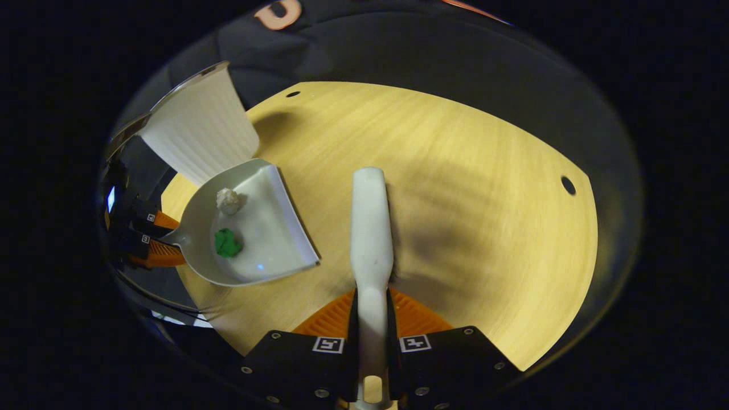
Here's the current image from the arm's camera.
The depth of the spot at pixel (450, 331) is 6 cm.
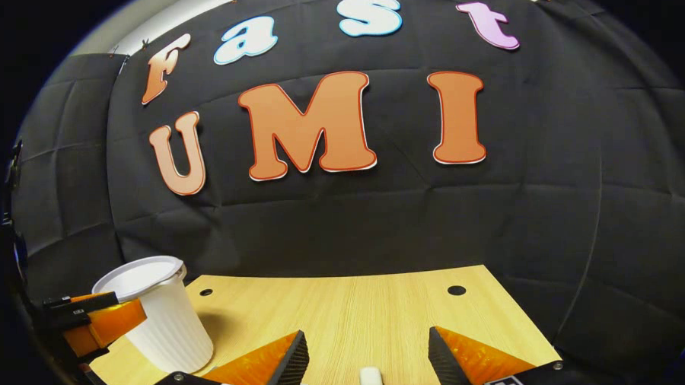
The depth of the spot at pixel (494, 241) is 60 cm.
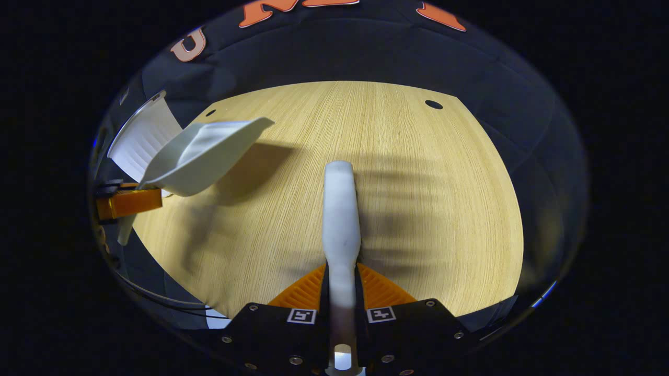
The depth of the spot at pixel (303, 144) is 23 cm.
